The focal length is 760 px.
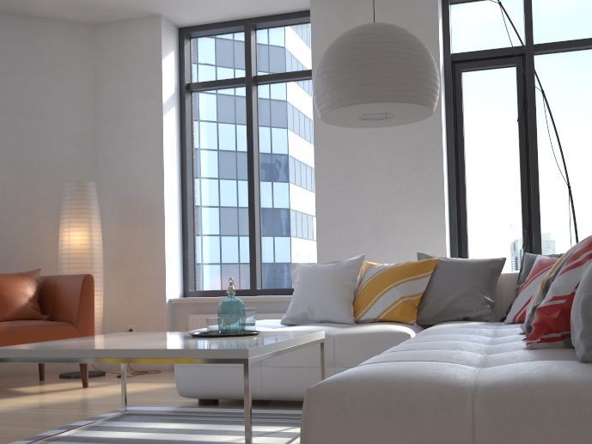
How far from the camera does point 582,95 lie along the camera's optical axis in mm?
5968

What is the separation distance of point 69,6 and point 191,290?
2.57 metres

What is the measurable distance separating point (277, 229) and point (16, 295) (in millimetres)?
2262

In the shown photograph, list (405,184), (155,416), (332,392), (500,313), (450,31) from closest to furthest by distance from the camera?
1. (332,392)
2. (155,416)
3. (500,313)
4. (405,184)
5. (450,31)

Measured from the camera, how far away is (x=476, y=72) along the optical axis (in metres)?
6.20

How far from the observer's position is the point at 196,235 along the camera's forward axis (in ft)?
22.2

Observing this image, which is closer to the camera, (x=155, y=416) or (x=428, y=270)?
(x=155, y=416)

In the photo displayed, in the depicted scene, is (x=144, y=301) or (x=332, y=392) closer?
(x=332, y=392)

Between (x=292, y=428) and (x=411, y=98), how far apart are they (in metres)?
1.58

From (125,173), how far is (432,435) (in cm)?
516

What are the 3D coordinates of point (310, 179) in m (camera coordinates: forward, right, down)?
(6.52, 0.12, -0.36)

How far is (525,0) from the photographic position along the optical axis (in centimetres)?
602

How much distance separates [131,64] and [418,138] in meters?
2.54

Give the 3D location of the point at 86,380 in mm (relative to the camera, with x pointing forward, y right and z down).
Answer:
(5221, -1456, 1103)

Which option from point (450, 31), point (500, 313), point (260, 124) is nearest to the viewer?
point (500, 313)

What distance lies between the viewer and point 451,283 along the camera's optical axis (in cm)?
453

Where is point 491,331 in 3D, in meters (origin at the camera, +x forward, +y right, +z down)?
(3.56, 0.91, 0.51)

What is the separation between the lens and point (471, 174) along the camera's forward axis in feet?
20.2

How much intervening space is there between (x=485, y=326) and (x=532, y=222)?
220 cm

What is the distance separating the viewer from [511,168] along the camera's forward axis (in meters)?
6.07

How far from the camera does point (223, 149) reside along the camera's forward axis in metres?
6.76

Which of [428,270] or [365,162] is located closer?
[428,270]

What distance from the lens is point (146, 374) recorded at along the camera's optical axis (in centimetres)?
605
